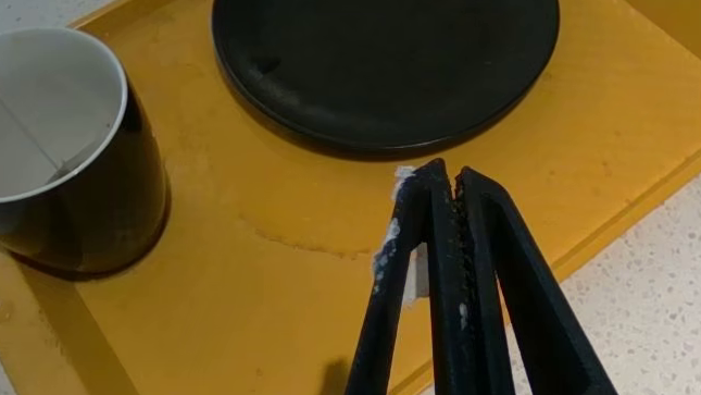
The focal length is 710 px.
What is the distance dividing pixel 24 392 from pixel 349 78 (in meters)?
0.225

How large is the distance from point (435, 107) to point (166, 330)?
181 mm

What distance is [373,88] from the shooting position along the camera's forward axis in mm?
395

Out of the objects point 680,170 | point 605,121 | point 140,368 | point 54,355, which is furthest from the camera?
point 605,121

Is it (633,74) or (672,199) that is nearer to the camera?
(672,199)

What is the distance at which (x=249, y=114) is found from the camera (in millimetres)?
402

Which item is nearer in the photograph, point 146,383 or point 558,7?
point 146,383

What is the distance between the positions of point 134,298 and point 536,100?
0.241 meters

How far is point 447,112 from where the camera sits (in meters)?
0.384

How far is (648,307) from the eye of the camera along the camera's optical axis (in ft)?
1.098

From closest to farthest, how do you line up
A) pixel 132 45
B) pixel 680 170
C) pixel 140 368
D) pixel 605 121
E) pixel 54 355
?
pixel 54 355, pixel 140 368, pixel 680 170, pixel 605 121, pixel 132 45

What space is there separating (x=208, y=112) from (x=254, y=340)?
0.451 feet

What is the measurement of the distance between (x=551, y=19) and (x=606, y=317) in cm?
17.8

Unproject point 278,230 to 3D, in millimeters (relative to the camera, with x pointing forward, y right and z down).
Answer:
(365, -36, 17)

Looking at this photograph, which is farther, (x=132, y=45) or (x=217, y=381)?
(x=132, y=45)

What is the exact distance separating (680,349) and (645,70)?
16.9 centimetres

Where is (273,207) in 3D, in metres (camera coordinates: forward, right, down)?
(0.371, -0.039, 0.005)

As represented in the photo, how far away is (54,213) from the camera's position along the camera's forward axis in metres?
0.289

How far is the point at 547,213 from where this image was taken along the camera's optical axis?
36.1cm

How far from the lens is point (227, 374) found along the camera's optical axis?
1.081 ft

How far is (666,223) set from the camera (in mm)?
357

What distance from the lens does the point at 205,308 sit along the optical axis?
34.6cm

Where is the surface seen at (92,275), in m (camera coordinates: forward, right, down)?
(0.356, -0.127, 0.039)
